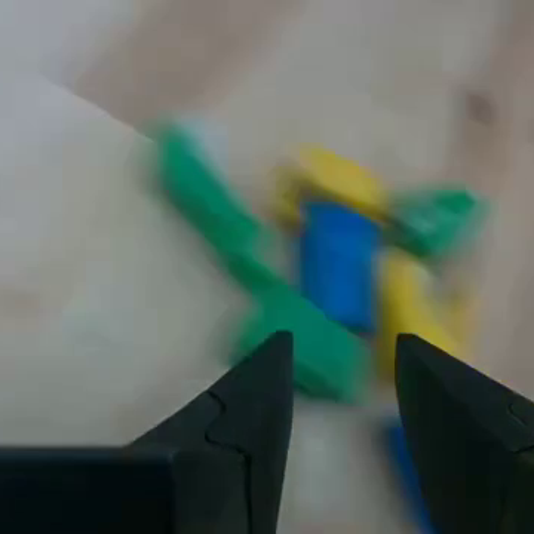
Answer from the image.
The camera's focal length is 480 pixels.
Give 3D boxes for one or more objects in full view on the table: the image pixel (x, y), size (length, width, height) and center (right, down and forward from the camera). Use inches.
yellow plastic toy: [319, 172], [1.5, 0.8, 0.9], [0.8, -0.9, 6.4] in

